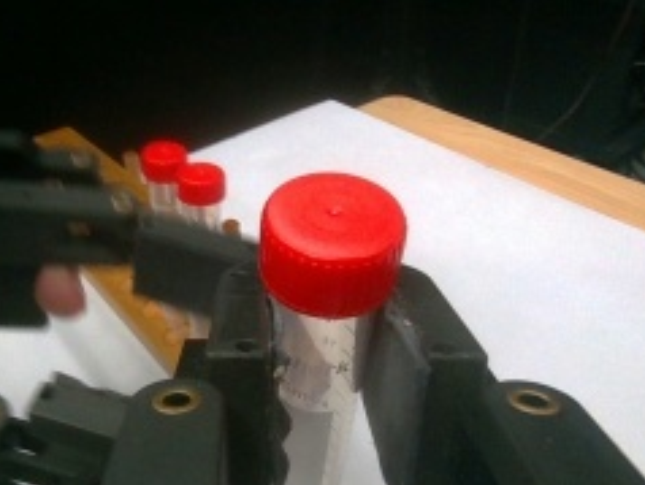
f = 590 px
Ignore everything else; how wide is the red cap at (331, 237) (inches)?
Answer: 0.6 in.
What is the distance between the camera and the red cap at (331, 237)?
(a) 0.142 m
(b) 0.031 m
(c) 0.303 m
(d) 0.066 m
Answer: d
